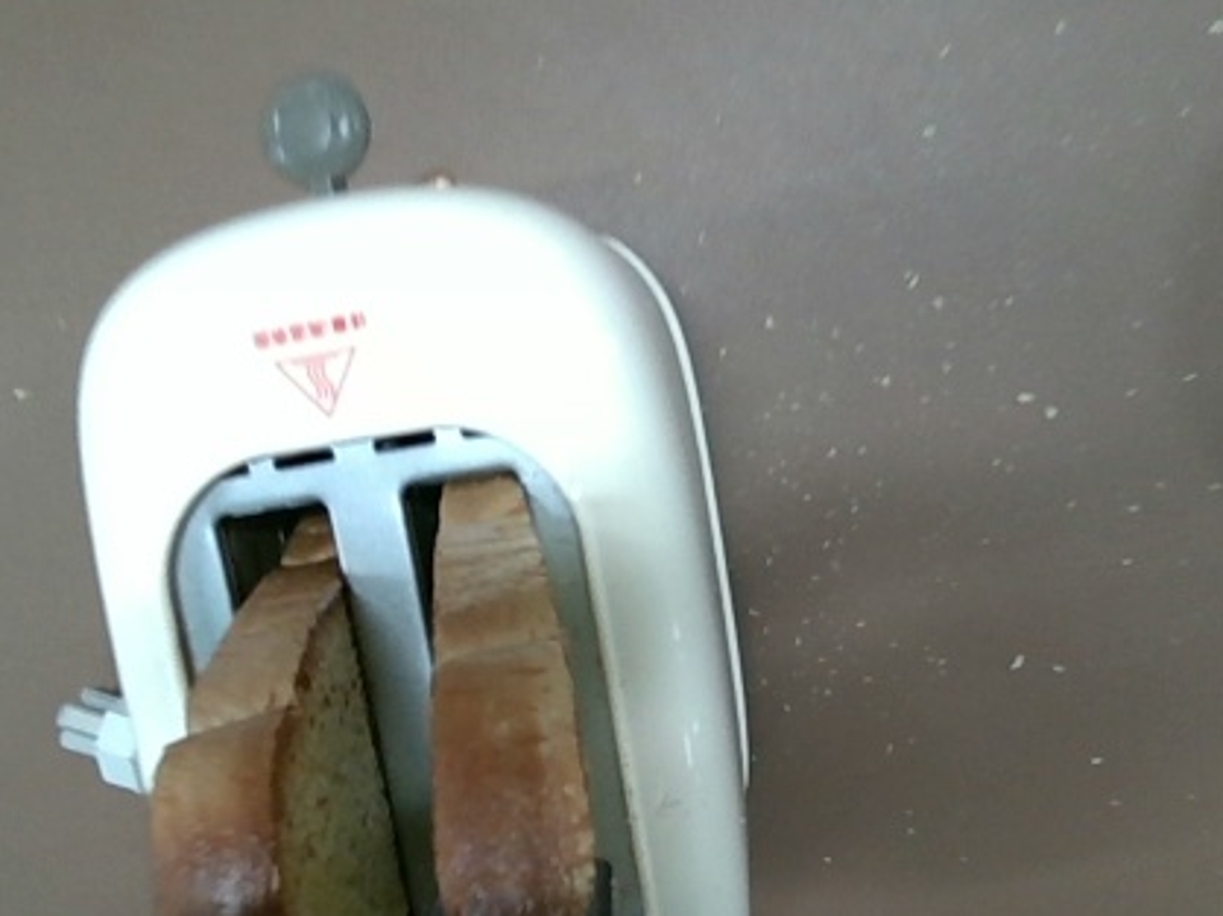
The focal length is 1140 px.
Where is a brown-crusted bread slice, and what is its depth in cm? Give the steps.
Position in the image: (504, 724)
Endpoints: (434, 730), (574, 730)
Size in pixels = 574 - 434 = 140 px
Real size ~ 1.9 cm
Depth = focal length * real size / size in pixels = 1140 * 1.9 / 140 = 15.5 cm
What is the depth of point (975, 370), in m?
0.376
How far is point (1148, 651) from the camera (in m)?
0.384
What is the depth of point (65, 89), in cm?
38.9
